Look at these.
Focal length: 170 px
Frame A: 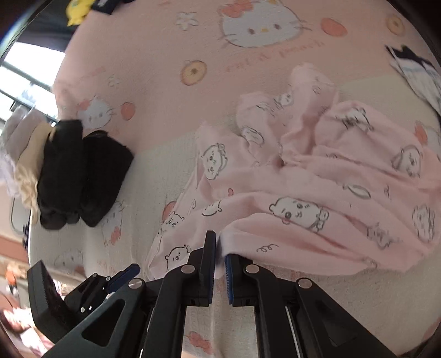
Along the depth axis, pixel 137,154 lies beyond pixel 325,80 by 21 centimeters.
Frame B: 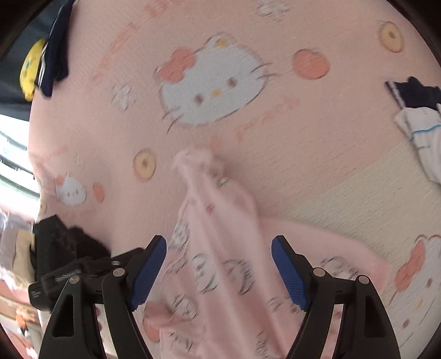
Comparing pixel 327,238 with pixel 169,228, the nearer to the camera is pixel 327,238.
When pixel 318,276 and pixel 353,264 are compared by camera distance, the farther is pixel 353,264.
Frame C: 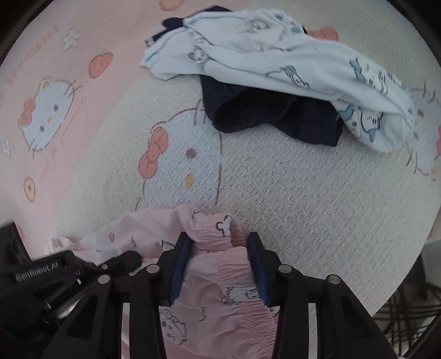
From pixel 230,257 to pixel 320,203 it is 8 centimeters.
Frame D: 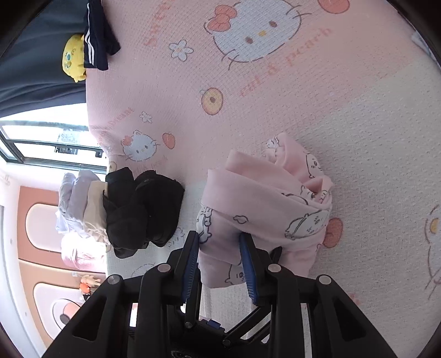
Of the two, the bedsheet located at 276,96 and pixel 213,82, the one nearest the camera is the bedsheet located at 276,96.
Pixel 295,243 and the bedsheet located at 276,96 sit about 22 centimeters from each other.
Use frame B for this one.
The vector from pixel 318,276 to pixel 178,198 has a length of 23 centimeters.
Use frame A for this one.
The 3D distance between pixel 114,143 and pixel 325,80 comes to 43 centimeters.
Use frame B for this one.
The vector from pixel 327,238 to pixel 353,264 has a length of 4 centimeters.
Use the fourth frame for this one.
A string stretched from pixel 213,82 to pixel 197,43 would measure 9 centimeters.
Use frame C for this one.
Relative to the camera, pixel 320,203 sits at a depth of 12 centimeters.
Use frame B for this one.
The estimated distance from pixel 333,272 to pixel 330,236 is 4 centimeters.
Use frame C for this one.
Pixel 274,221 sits 13 centimeters from the camera.
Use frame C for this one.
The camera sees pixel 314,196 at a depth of 13 centimeters.
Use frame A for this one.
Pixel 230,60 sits 27 centimeters from the camera.
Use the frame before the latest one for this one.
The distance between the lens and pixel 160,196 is 16 centimeters.
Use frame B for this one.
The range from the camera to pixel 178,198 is 26 centimeters.
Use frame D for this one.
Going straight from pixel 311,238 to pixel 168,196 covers 39 centimeters.
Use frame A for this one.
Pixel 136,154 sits 35 centimeters from the camera.
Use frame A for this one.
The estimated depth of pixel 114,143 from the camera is 34 centimeters.
